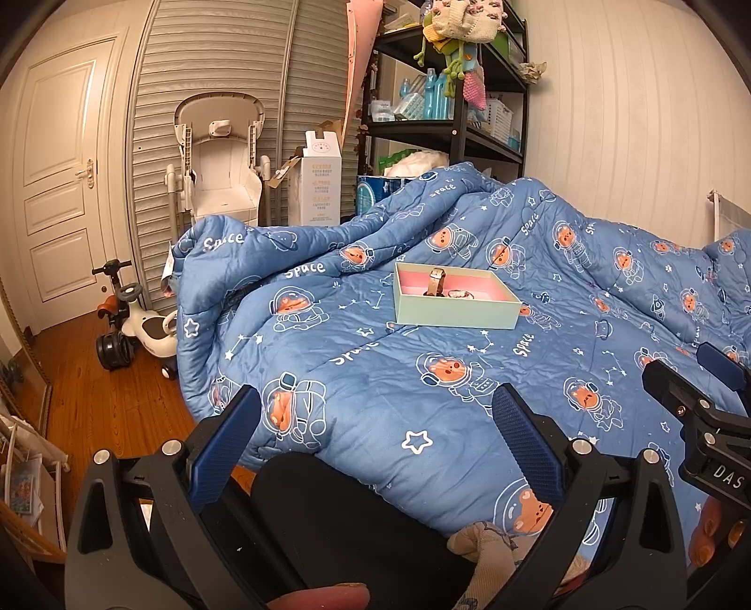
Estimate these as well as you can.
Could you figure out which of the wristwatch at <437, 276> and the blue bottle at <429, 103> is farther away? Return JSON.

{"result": "blue bottle"}

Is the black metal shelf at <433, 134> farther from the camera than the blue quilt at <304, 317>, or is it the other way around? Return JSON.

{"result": "black metal shelf"}

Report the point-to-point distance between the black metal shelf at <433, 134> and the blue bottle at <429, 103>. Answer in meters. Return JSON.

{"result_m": 0.141}

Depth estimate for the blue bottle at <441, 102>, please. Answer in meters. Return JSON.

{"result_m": 0.841}

